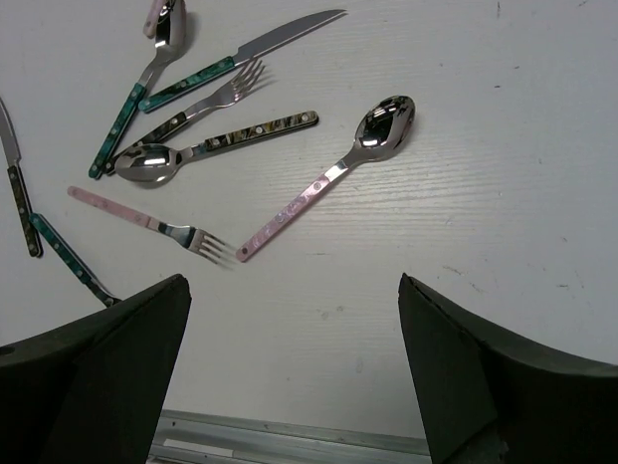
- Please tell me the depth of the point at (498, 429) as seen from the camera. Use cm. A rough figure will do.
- Roughly 7 cm.
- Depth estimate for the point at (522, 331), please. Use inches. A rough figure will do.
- About 12 in from the camera.
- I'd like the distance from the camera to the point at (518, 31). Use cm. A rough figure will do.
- Depth: 33 cm.
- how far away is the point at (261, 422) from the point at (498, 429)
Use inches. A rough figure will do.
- It comes to 13 in.
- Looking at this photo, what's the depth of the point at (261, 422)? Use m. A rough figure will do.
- Maybe 0.36 m.
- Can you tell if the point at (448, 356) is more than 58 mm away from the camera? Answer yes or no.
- yes
